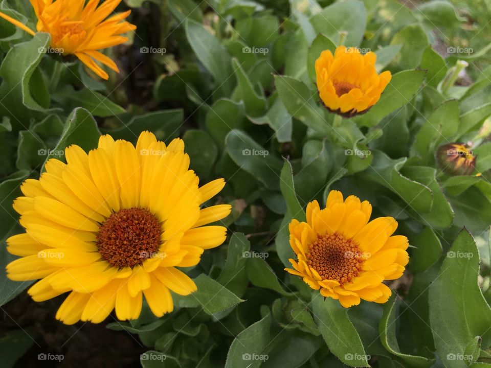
| the green leaf seen at <289, 215> camera range | 8.8 in |
| depth diff the spot at pixel <198, 138> - the pollen disc florets seen at <129, 237> | 2.5 in |
| depth reading for the yellow daisy-like flower seen at <114, 228> | 7.9 in |
| more distant of the spot at pixel <251, 67> / the spot at pixel <340, 314> | the spot at pixel <251, 67> |
| distance from camera to the spot at pixel <395, 14> | 12.2 in |
| the green leaf seen at <289, 215> / the yellow daisy-like flower seen at <114, 228> distance | 2.3 in |
| spatial distance the spot at pixel <395, 14> to the pollen disc florets seen at <129, 237> | 7.1 in |
